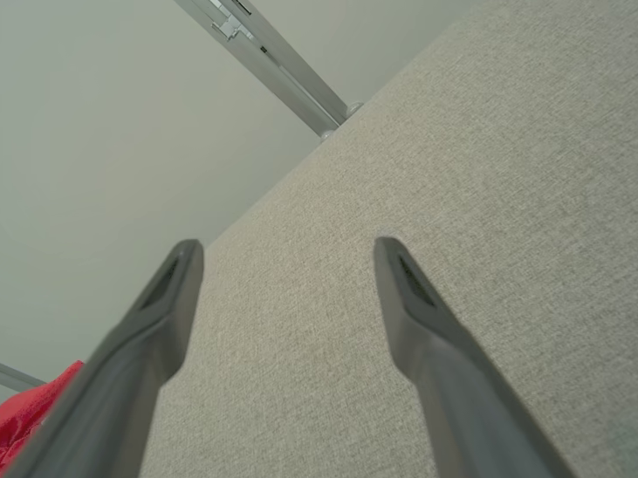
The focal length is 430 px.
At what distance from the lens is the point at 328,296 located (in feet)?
0.94

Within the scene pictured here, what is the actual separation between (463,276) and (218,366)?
19.8 centimetres

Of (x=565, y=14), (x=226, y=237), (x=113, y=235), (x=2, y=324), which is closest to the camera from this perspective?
(x=565, y=14)

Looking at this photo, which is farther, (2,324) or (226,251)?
(2,324)

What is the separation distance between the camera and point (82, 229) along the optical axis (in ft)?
2.71

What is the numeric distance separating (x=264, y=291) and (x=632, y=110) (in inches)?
10.02

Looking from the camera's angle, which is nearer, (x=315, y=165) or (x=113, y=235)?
(x=315, y=165)

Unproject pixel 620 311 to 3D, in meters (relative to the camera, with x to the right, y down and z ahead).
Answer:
(0.113, 0.027, 0.174)

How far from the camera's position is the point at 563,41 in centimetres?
27.5

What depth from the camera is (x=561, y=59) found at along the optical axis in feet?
0.88

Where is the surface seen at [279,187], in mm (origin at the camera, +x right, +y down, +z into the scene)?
(-44, -56, 474)

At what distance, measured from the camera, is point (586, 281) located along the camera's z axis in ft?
0.62

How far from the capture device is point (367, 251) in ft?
0.94

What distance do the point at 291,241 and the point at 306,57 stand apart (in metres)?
0.46

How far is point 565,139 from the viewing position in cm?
23.2

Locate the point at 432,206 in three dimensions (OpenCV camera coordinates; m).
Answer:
(0.069, -0.020, 0.270)

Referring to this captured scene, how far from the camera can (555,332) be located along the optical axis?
185 mm

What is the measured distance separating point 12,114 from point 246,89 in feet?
1.34

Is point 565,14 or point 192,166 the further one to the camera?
point 192,166

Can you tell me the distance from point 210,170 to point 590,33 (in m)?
0.65

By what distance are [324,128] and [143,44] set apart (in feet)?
1.11

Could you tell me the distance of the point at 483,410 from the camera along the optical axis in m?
0.07

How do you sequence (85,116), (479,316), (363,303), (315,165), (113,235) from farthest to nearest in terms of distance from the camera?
1. (113,235)
2. (85,116)
3. (315,165)
4. (363,303)
5. (479,316)
